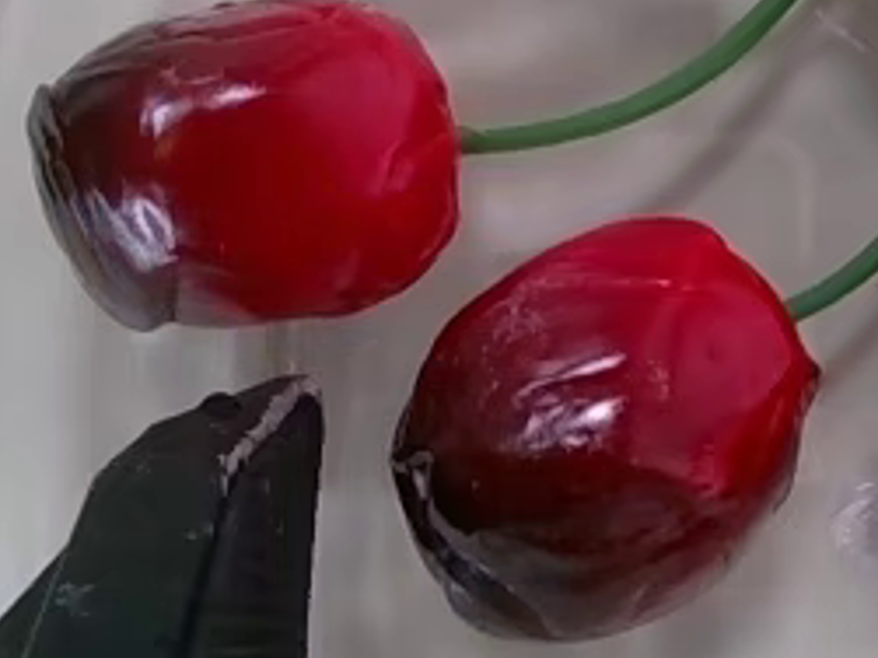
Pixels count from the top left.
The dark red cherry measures 2.9 cm across.
